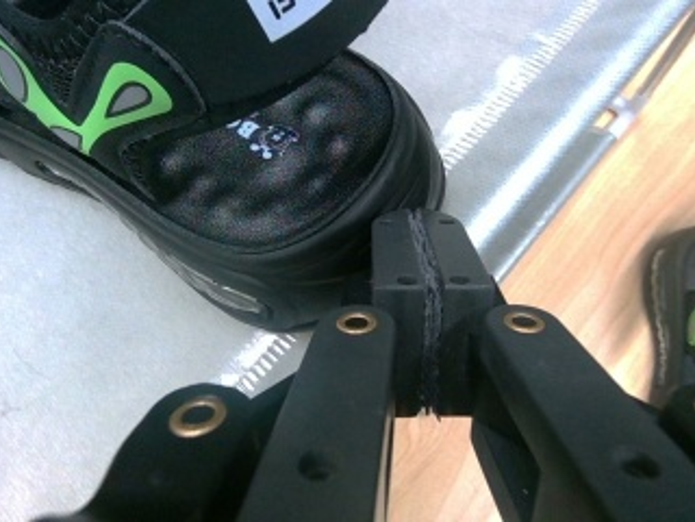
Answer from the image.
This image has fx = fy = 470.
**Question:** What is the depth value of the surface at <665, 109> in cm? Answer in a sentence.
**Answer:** The depth at the surface at <665, 109> is 33.3 cm.

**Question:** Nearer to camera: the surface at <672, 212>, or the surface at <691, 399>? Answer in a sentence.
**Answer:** Looking at the surface at <672, 212> and the surface at <691, 399>, what sits nearer the lens is the surface at <691, 399>.

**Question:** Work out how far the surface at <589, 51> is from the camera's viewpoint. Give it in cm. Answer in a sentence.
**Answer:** From the viewpoint of this photo, the surface at <589, 51> is 13.5 cm away.

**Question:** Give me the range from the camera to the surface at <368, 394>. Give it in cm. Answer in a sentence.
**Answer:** Looking through the camera, the surface at <368, 394> is about 6.3 cm away.

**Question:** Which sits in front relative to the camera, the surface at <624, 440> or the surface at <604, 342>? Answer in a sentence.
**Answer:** Of the surface at <624, 440> and the surface at <604, 342>, nearest the camera position is the surface at <624, 440>.

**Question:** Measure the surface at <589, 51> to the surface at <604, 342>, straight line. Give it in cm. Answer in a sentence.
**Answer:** The actual distance between the surface at <589, 51> and the surface at <604, 342> is close to 20.7 cm.

